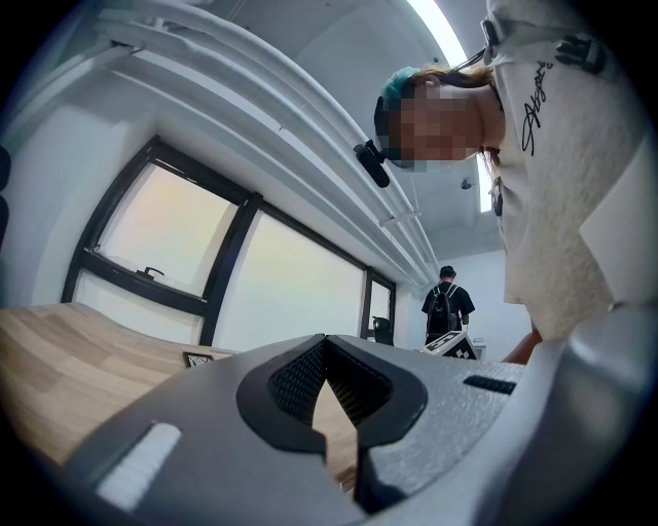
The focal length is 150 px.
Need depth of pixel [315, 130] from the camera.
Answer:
That's 80.8 cm.
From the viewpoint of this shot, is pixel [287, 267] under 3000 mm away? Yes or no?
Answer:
Yes.
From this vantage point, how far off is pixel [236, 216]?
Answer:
I'd say 101.4 cm.
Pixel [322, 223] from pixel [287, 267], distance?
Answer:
I'd say 49.8 cm.
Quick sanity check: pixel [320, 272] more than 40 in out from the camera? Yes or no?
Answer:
Yes.
